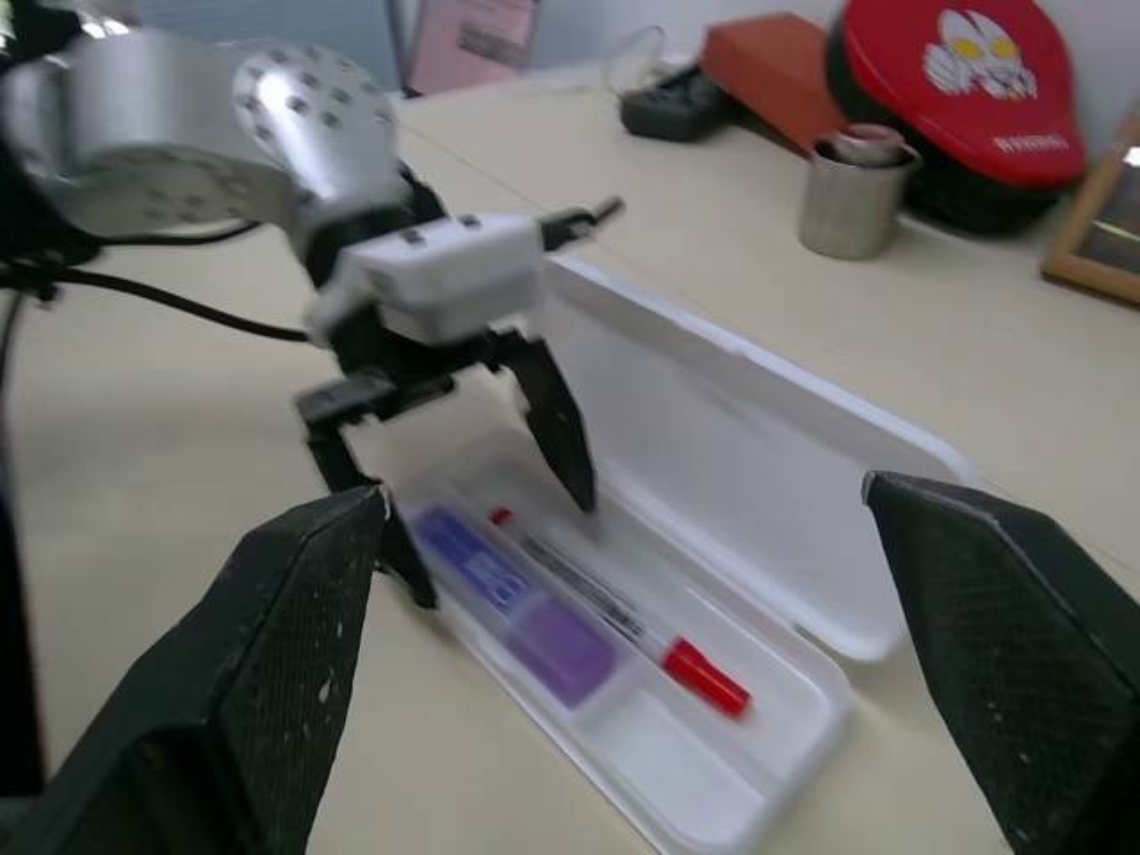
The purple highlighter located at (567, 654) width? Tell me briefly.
The physical width of the purple highlighter located at (567, 654) comes out to 1 inch.
